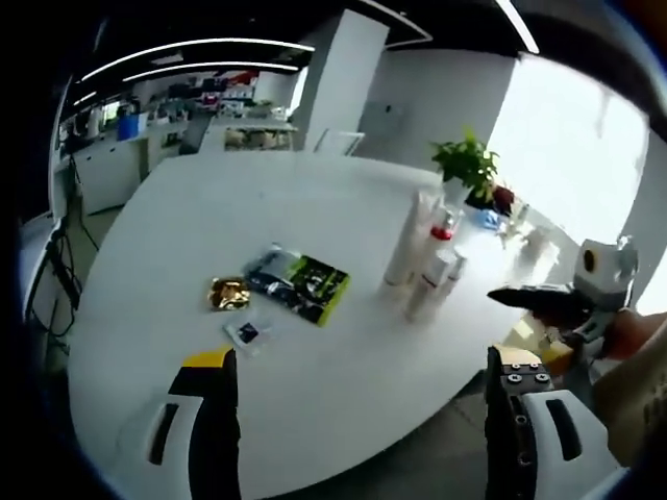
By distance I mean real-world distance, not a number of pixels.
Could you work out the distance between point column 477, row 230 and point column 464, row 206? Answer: 28.5cm
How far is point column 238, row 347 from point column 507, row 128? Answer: 270.9cm
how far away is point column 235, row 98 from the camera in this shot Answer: 322.7cm
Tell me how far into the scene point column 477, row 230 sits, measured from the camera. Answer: 77.3cm
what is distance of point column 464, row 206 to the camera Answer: 100.5cm
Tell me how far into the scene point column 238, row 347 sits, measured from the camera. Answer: 22.1cm
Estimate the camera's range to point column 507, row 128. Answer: 164.7cm
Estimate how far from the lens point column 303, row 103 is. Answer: 229.1cm
